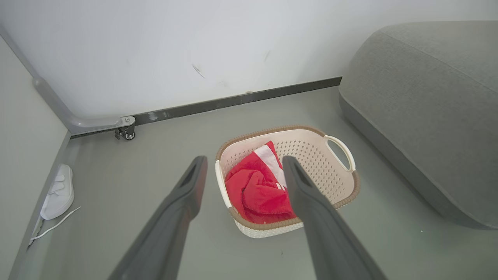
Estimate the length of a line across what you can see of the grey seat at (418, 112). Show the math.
Physical size: about 45.6 cm
Edges: (418, 22), (418, 191)
Apparent size = 191 - 22 = 169 px
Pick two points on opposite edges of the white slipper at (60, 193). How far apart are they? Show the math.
Physical size: about 6.0 cm
Edges: (50, 189), (73, 199)
Apparent size = sqrt((73 - 50)^2 + (199 - 189)^2) = 25 px
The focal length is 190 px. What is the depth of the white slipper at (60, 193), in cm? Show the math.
Depth = focal length * physical size / apparent size = 190 * 6.0 / 25 = 45.6 cm
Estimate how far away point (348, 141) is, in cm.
69.1
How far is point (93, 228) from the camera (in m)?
0.47
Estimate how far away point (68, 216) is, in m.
0.49
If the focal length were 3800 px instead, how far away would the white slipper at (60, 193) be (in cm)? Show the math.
Depth = focal length * physical size / apparent size = 3800 * 6.0 / 25 = 912.0 cm
